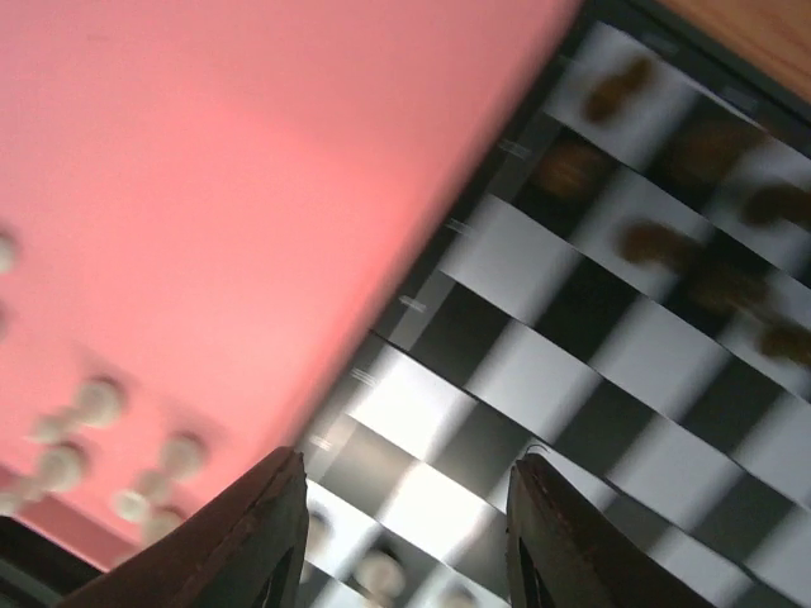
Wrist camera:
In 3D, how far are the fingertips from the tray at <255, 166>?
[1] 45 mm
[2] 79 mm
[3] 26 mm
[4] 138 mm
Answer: [4]
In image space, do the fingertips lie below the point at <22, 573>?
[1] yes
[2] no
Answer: [2]
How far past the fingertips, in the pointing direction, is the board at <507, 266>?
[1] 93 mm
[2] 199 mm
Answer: [1]
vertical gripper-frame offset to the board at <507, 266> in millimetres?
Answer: 7 mm up
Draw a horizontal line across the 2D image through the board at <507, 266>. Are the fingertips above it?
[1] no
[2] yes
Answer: [1]
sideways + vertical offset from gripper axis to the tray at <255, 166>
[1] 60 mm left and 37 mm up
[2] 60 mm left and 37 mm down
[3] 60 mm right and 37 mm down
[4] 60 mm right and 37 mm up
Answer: [1]
